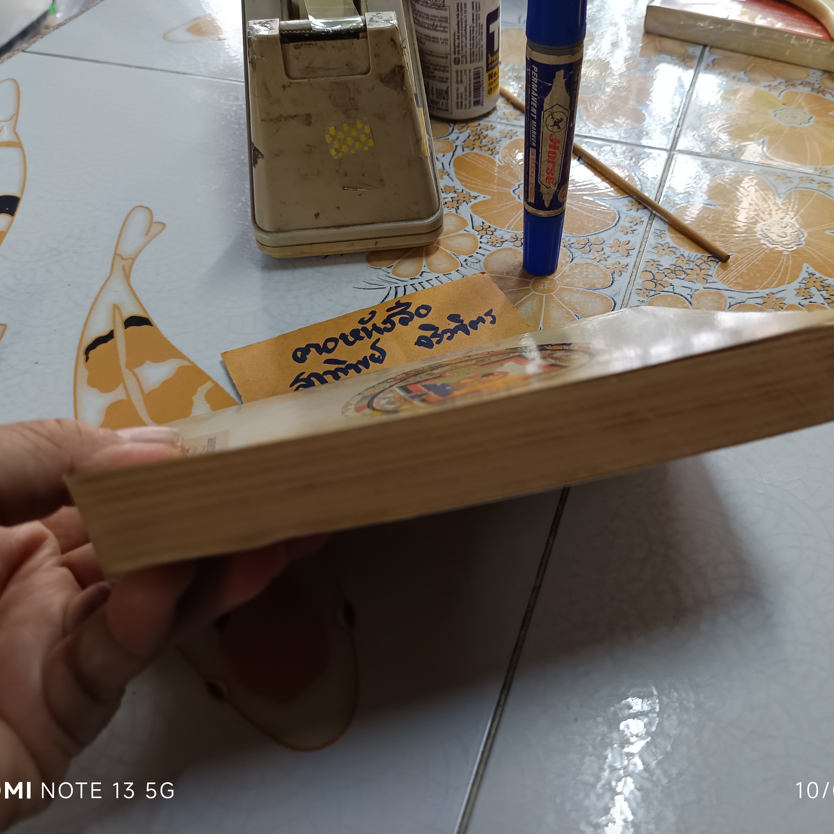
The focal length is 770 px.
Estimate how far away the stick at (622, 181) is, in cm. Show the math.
Edges: (500, 92), (727, 261)
Actual size ~ 14.5 cm
Size in the image = sqrt((727 - 500)**2 + (261 - 92)**2) = 283 px
Depth = focal length * actual size / size in the image = 770 * 14.5 / 283 = 39.5 cm
